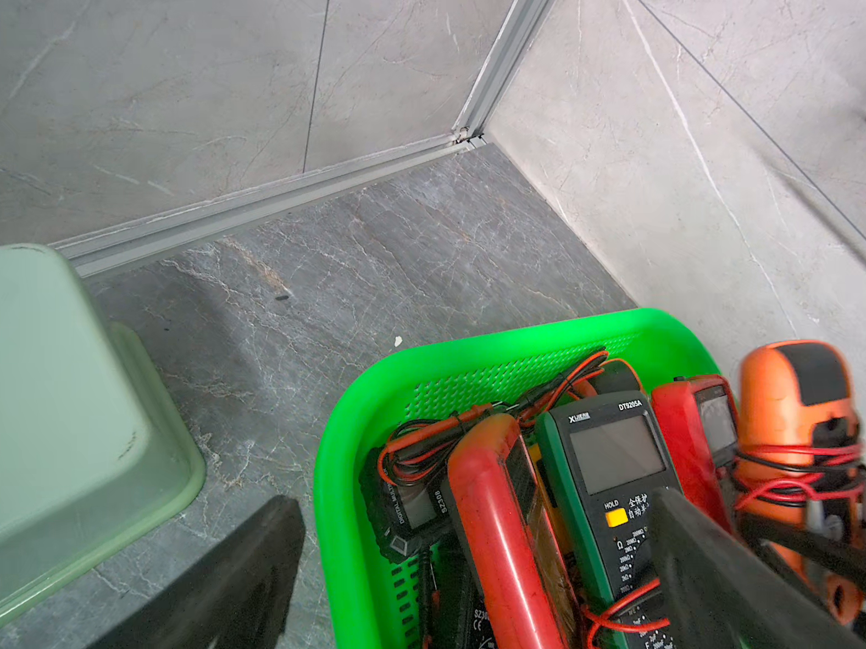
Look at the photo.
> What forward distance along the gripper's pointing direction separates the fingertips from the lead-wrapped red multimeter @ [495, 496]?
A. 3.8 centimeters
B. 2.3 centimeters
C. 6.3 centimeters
C. 6.3 centimeters
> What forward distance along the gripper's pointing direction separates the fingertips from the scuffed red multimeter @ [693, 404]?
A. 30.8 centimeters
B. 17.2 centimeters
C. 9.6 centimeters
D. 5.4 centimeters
B. 17.2 centimeters
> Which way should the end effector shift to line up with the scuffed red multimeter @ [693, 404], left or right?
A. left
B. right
B. right
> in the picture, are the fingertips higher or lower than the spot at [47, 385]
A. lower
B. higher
A. lower
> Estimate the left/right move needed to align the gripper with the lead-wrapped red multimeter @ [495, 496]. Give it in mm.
right by 10 millimeters
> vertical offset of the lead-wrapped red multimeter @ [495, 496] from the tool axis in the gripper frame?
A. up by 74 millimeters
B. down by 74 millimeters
B. down by 74 millimeters
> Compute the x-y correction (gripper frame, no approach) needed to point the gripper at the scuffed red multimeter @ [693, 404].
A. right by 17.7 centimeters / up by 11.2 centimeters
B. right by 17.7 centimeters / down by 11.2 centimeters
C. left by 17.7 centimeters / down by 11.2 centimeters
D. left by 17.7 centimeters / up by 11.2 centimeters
B. right by 17.7 centimeters / down by 11.2 centimeters
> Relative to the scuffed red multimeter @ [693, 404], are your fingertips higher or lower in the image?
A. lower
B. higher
A. lower
